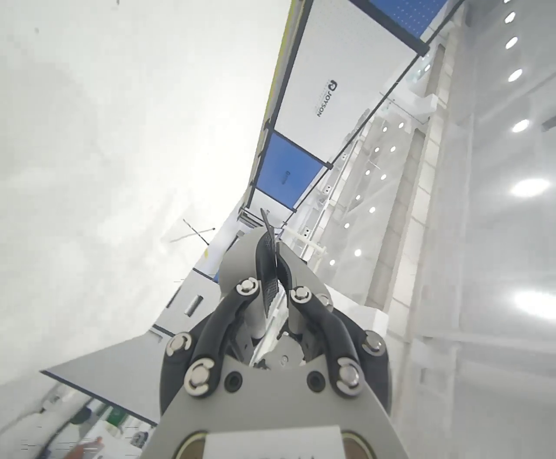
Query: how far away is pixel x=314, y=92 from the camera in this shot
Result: 2091 millimeters
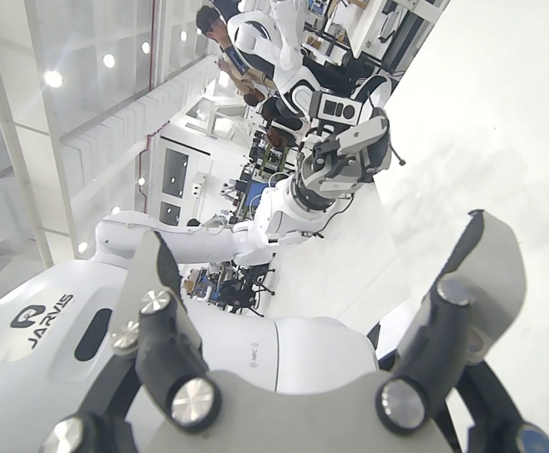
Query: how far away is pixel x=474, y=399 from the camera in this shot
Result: 70 millimeters
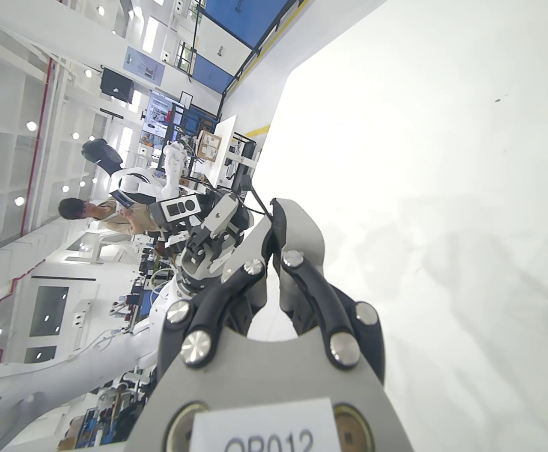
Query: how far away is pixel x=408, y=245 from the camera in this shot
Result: 219 millimeters
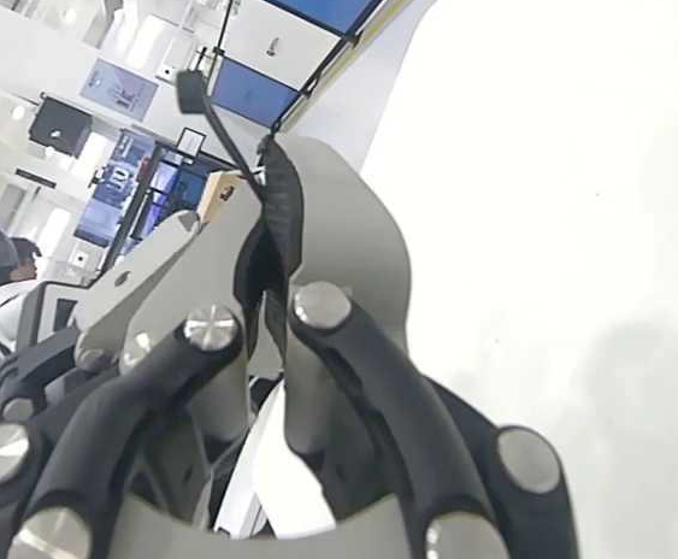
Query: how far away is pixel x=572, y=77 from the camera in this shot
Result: 322 millimeters
